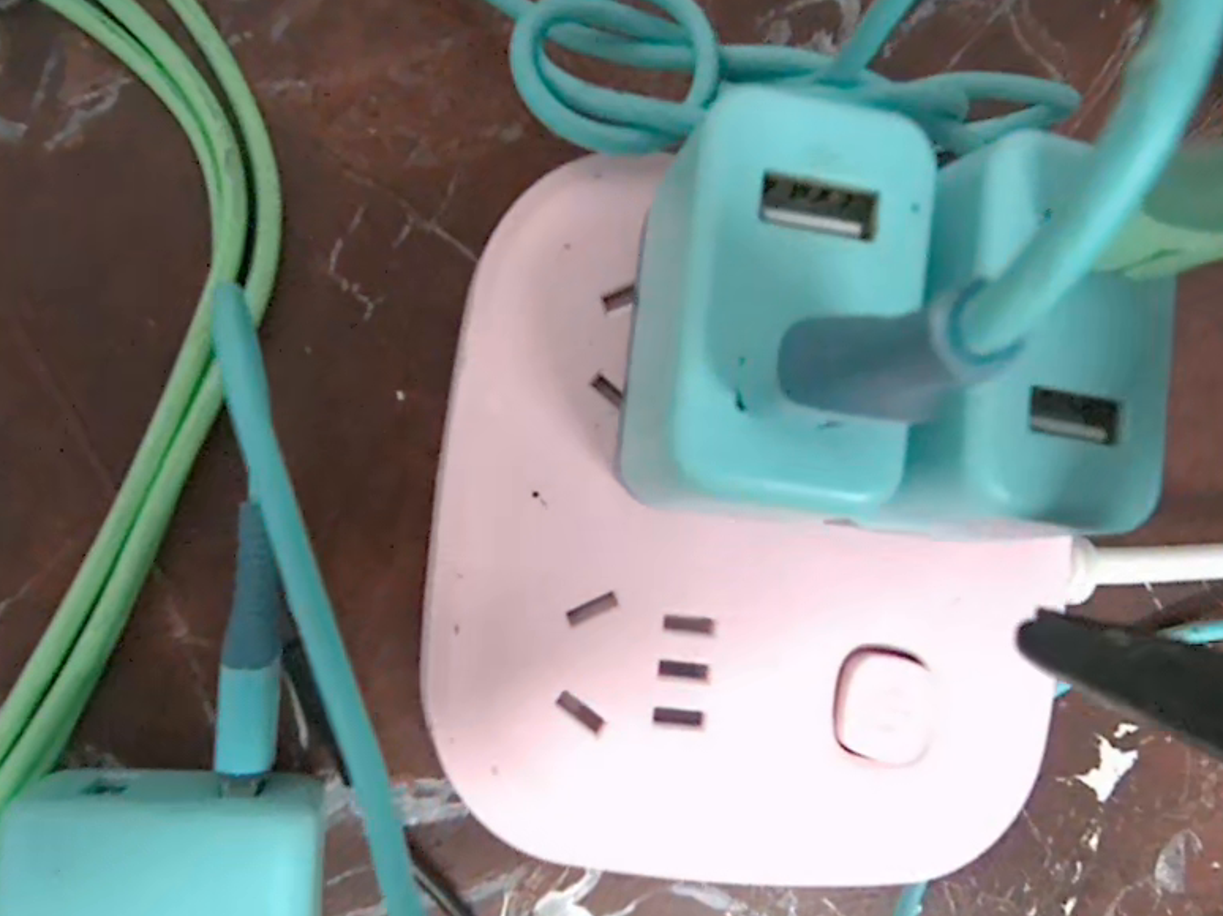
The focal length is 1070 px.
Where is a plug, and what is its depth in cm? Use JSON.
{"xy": [789, 217], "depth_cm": 10.9}
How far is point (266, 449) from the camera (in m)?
0.154
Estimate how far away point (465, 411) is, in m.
0.147
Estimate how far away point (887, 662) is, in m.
0.159
